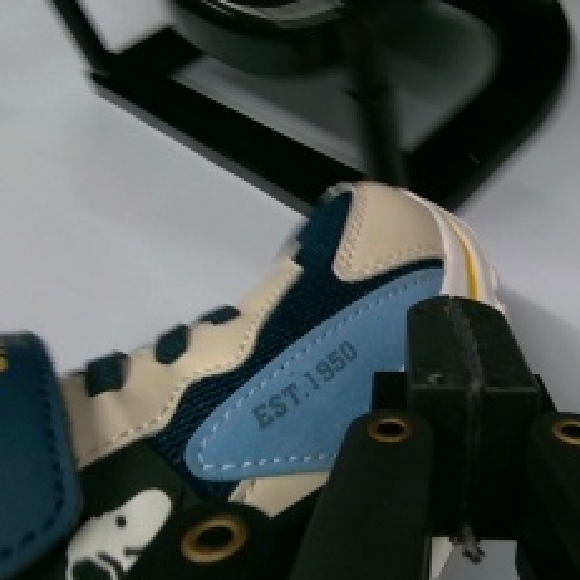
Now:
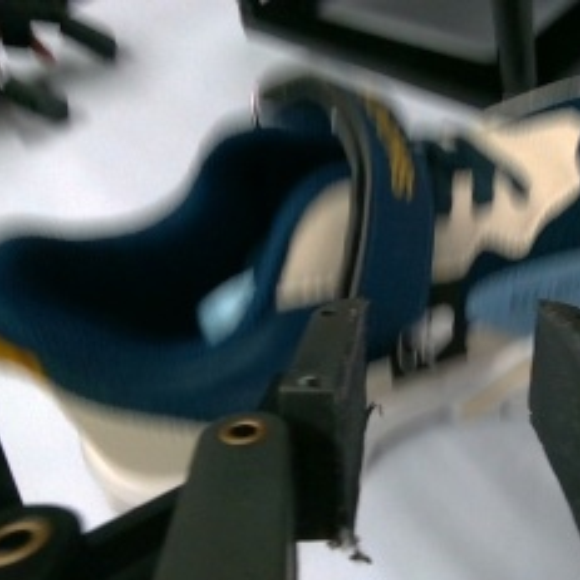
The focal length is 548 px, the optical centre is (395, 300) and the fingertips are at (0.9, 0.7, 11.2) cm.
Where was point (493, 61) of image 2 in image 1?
[360, 170]
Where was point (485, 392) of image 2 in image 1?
out of view
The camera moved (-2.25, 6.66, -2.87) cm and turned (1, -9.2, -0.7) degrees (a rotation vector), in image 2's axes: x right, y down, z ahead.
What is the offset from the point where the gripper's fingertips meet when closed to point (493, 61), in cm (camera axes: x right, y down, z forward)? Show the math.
In image 1: (360, 170)
Lens distortion: small
With the camera's turn undone = (360, 170) rotated by (-1, 9.2, 0.7) degrees = (450, 180)
Shift in y = 180 - 61 = 119 px
Pixels from centre = 180 - 300 = -120 px
Depth = (focal length × move down - pixels from centre × move ahead) / shift = (548 × 6.66 - (-120) × (-2.87)) / 119 = (3649.68 - 344.4) / 119 = 3305.28 / 119 = 27.8 cm
Right of the camera = (x - centre x) × depth / focal length = (493 - 395) × 27.8 / 548 = 5.0 cm
Down from the camera = (y - centre y) × depth / focal length = (61 - 300) × 27.8 / 548 = -12.1 cm
From the fingertips = (right, down, depth) - fingertips = (5.0, -12.1, 27.8) - (0.9, 0.7, 11.2) = (4.1, -12.8, 16.6) cm
Between the fingers? no
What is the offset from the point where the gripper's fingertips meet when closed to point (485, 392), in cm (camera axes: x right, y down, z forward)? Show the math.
In image 1: out of view, so can't triangulate
Estimated depth ≈ 16.7 cm
Right of the camera = (x - centre x) × depth / focal length = (485 - 395) × 16.7 / 548 = 2.7 cm
Down from the camera = (y - centre y) × depth / focal length = (392 - 300) × 16.7 / 548 = 2.8 cm
From the fingertips = (right, down, depth) - fingertips = (2.7, 2.8, 16.7) - (0.9, 0.7, 11.2) = (1.8, 2.1, 5.5) cm
Between the fingers? no
